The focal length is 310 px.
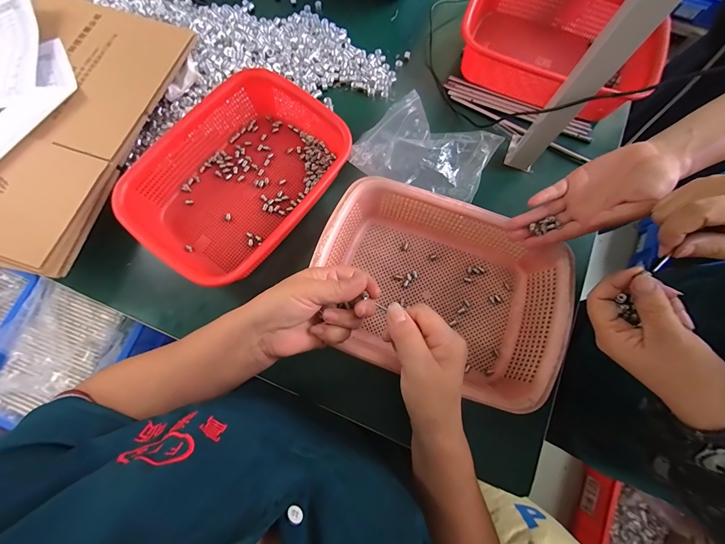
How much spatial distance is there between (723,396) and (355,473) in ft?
0.902

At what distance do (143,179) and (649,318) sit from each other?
1.853 feet

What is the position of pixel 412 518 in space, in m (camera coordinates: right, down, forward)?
(0.039, 0.192, 0.241)

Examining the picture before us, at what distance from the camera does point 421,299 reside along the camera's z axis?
16.93 inches

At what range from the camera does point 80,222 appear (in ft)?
1.359

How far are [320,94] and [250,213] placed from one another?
0.797 ft

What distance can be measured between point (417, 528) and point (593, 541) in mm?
1115

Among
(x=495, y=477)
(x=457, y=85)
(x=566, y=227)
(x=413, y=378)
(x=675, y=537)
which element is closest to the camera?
(x=413, y=378)

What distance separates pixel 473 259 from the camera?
44.4 cm

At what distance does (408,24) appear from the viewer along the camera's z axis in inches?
22.30

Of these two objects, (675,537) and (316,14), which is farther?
(675,537)

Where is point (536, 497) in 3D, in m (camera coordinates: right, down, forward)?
(0.629, 0.817, 1.122)

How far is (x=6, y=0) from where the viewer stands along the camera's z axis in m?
0.474

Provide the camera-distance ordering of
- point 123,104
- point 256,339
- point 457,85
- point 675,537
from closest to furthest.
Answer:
point 256,339
point 123,104
point 457,85
point 675,537

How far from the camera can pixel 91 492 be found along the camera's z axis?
0.174 meters

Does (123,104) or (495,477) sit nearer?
(495,477)

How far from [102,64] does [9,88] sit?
126mm

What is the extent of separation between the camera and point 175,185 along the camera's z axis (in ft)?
1.497

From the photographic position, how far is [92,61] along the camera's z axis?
0.480 m

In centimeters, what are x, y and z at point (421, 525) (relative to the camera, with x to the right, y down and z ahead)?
(4.6, 19.8, 24.1)

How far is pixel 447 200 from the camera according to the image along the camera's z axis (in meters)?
0.390

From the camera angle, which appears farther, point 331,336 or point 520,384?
point 520,384

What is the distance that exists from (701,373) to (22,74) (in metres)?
0.860
